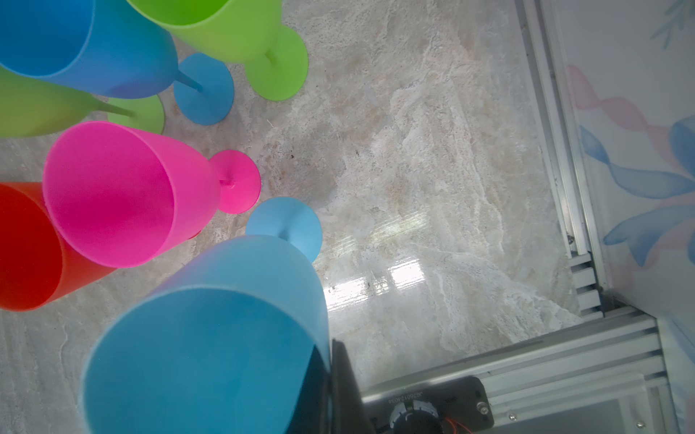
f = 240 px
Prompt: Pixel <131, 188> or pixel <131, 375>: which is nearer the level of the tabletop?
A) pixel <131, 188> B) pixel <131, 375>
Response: A

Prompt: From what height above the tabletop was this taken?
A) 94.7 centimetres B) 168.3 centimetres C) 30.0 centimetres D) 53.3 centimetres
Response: C

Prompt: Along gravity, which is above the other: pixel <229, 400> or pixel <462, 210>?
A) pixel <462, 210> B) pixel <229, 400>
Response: B

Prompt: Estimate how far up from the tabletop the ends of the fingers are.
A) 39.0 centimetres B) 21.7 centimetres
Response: B

